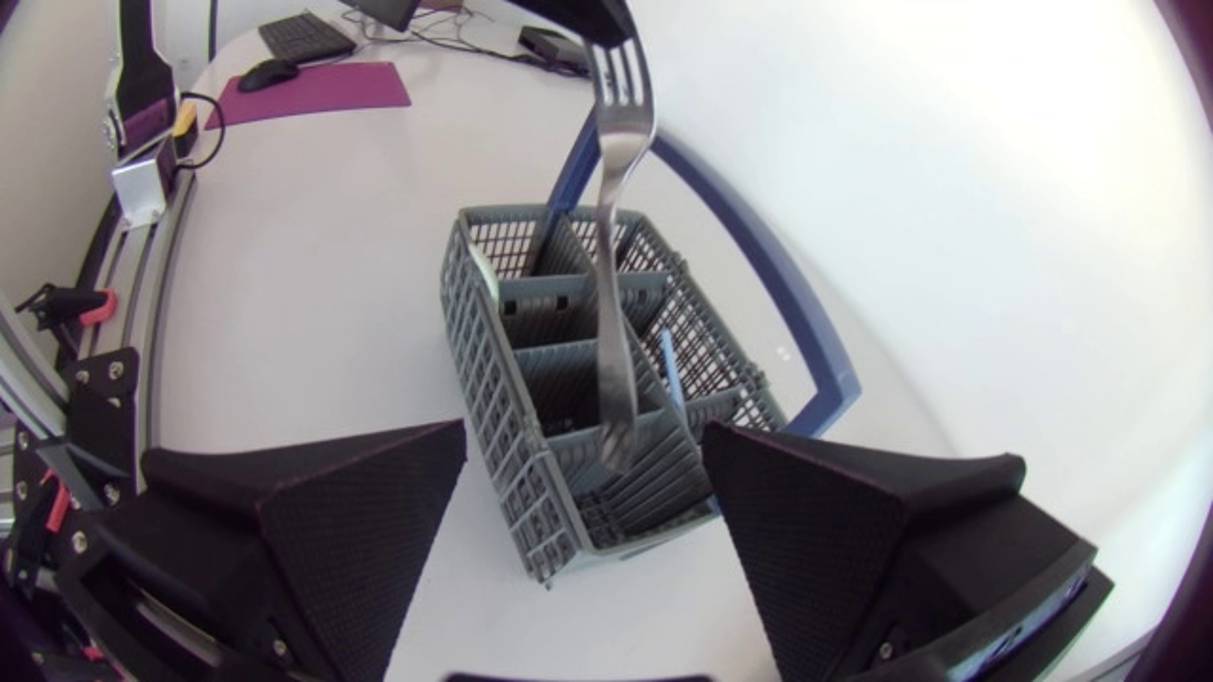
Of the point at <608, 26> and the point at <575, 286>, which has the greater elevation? It's the point at <608, 26>.
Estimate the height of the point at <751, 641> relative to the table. It's 0.0 centimetres up.
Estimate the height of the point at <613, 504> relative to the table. It's 3.0 centimetres up.
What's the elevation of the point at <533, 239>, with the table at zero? Its height is 9.3 centimetres.
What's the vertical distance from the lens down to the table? It's 28.1 centimetres up.
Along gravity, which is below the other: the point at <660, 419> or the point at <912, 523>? It's the point at <660, 419>.
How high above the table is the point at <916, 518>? It's 25.4 centimetres up.
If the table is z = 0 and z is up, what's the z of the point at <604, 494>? It's 2.7 centimetres up.
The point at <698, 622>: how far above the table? It's 0.0 centimetres up.
